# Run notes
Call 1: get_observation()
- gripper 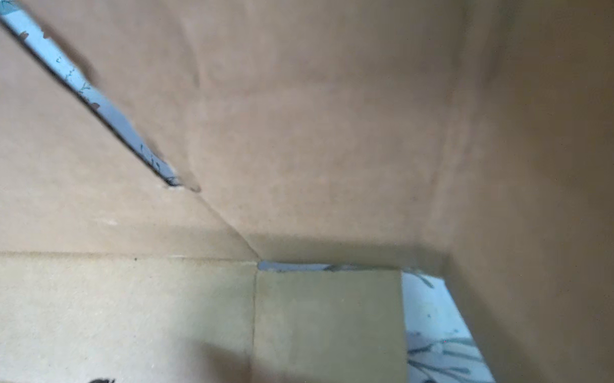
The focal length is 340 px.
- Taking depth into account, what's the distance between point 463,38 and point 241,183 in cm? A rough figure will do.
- Estimated: 5 cm.
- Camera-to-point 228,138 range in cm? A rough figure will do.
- 6 cm, roughly.
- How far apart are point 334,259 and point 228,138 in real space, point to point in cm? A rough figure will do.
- Straight line: 7 cm.
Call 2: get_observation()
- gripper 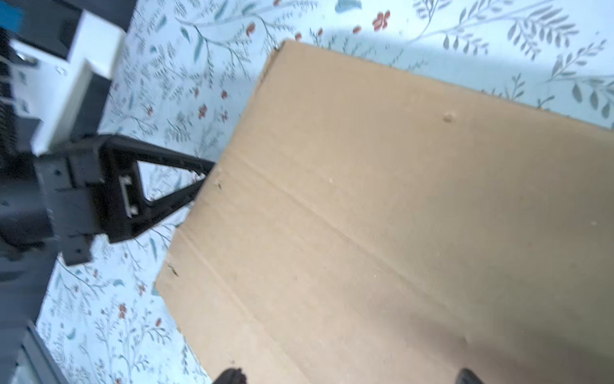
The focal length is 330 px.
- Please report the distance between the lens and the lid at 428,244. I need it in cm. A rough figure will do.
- 15 cm from the camera.
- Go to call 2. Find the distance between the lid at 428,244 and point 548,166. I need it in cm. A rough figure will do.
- Approximately 6 cm.
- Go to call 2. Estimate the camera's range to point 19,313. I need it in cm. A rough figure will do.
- It's roughly 61 cm from the lens.
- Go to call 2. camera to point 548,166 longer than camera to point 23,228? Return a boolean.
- false
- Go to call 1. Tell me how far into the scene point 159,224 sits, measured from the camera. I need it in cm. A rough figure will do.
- The depth is 11 cm.
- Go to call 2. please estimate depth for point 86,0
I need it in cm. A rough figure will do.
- It's 59 cm away.
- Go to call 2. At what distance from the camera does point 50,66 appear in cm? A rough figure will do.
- Its depth is about 23 cm.
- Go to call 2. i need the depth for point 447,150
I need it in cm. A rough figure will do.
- I'd estimate 16 cm.
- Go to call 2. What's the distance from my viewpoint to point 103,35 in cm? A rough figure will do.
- Point 103,35 sits about 22 cm away.
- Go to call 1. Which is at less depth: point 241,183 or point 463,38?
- Point 463,38, it seems.
